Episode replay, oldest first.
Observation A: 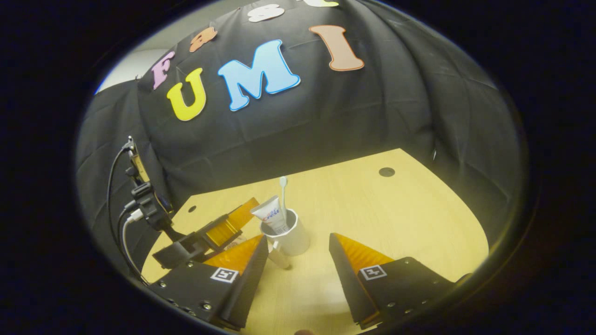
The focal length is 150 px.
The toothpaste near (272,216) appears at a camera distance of 20.7 centimeters.
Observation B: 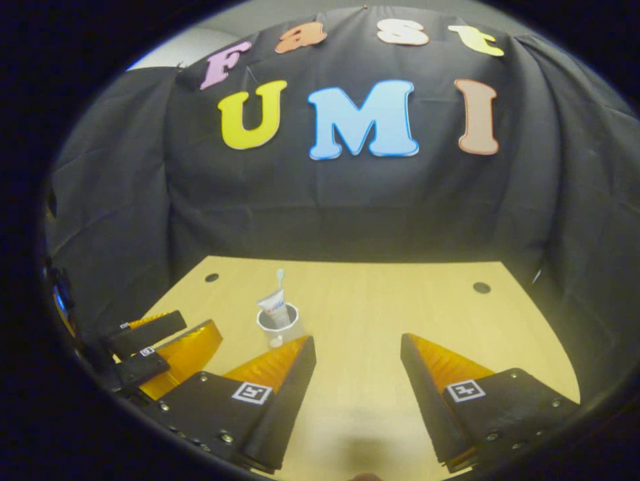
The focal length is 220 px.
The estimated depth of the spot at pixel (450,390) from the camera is 5.5 centimeters.
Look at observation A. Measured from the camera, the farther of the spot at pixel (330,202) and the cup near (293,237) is the spot at pixel (330,202).
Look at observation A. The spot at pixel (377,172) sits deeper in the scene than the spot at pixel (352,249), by 32.2 centimeters.
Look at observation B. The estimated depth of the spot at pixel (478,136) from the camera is 44.8 centimeters.
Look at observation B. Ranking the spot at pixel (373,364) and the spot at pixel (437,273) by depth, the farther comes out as the spot at pixel (437,273).
